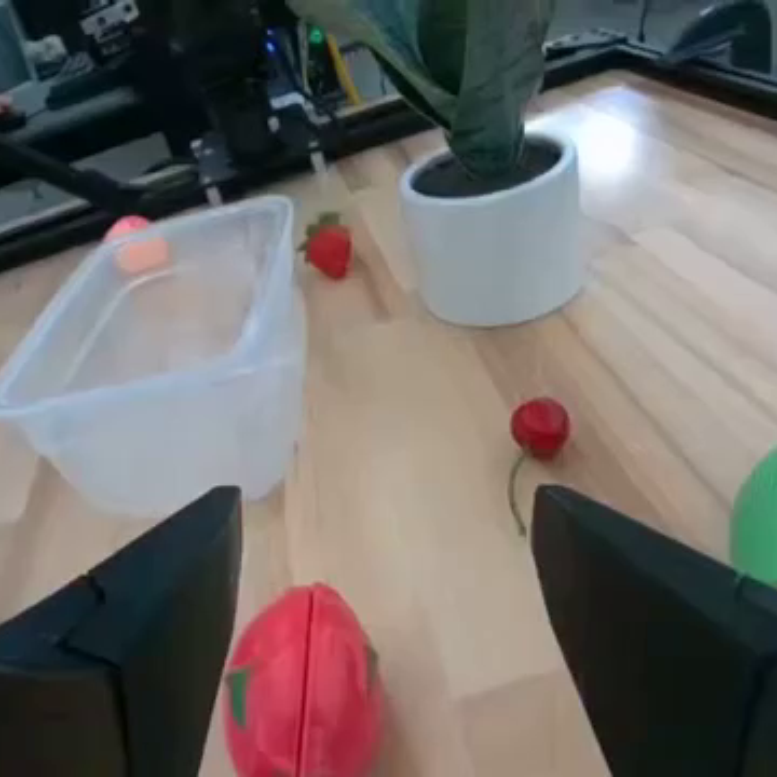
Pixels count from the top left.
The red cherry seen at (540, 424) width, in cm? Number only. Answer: 2.2
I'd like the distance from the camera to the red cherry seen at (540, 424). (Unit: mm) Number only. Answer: 287
